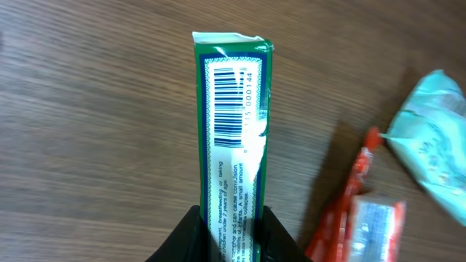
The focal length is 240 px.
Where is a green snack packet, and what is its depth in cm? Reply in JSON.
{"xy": [234, 54], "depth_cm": 6.7}
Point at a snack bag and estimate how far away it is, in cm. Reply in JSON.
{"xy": [426, 134], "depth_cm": 17.9}
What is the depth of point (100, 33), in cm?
14.1
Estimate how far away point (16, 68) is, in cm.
12.9
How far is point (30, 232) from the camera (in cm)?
13.3
